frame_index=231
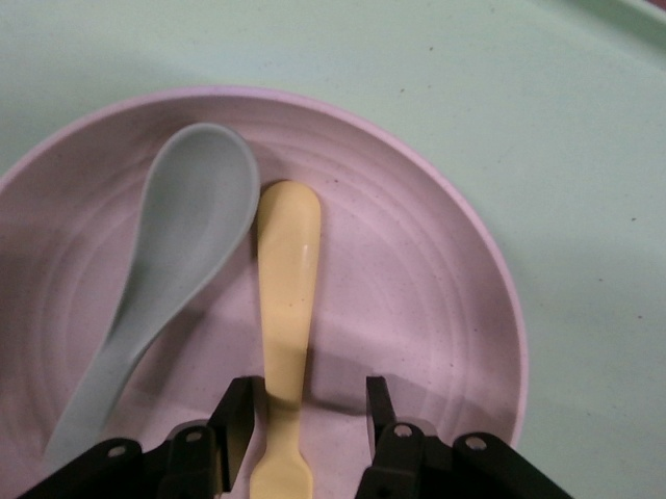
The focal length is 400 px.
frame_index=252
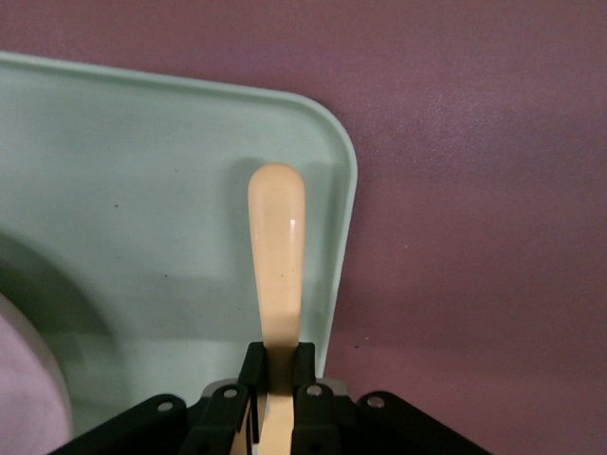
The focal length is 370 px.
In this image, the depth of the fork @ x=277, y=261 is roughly 5.1 inches.
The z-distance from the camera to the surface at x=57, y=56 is 6.0 inches.
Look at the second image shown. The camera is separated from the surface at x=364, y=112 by 6.5 inches.
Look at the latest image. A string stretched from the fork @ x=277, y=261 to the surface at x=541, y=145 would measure 5.4 inches.
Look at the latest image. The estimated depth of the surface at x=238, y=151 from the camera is 6.4 inches.
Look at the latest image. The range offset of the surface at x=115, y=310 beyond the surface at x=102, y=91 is 1.1 inches.
